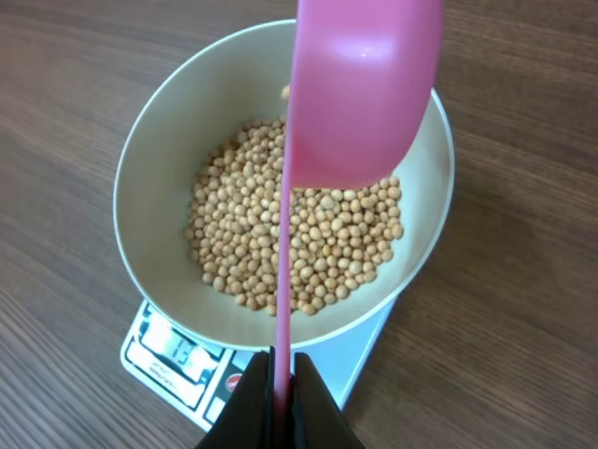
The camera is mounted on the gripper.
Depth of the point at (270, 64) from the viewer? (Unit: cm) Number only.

23.1

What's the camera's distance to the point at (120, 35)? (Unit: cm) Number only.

39.3

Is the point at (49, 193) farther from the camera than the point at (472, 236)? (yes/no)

Yes.

